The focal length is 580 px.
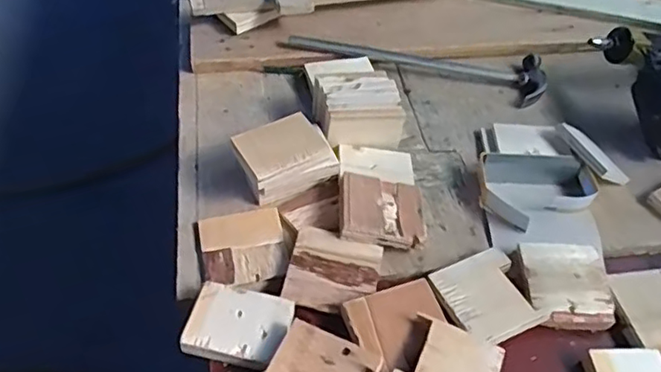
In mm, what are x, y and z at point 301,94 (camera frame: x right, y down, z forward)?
(-40, -124, 788)

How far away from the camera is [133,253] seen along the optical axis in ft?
4.383

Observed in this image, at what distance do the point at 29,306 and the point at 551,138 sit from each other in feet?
3.580

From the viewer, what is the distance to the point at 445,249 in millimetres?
627

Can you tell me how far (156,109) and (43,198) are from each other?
0.453 m

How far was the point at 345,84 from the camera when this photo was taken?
2.304 feet

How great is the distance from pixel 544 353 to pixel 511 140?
27.0cm

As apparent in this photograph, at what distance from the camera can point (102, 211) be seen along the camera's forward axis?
1.360 m

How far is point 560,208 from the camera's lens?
654 mm

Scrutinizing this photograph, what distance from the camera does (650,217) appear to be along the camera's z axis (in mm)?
674

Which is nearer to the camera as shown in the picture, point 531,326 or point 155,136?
point 531,326

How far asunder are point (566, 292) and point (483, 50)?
0.409m

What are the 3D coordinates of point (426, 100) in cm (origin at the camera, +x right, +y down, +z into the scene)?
(13.1, -11.6, 78.9)

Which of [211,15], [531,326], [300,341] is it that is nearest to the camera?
[300,341]

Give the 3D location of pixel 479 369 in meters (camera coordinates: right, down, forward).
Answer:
(0.130, 0.160, 0.504)

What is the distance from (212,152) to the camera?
2.273 feet

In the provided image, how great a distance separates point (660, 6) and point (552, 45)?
18.6 cm

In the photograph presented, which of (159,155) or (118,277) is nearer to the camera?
(118,277)

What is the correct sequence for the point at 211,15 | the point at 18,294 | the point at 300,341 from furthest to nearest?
the point at 18,294, the point at 211,15, the point at 300,341

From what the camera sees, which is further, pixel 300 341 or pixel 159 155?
pixel 159 155

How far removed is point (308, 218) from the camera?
2.083 ft

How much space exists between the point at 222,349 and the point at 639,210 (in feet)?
1.642

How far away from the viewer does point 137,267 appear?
1331 mm
